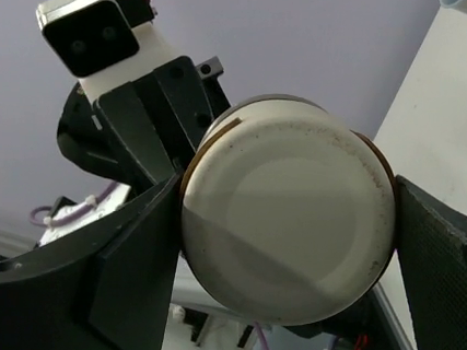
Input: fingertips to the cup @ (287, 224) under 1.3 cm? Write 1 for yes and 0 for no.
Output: 0
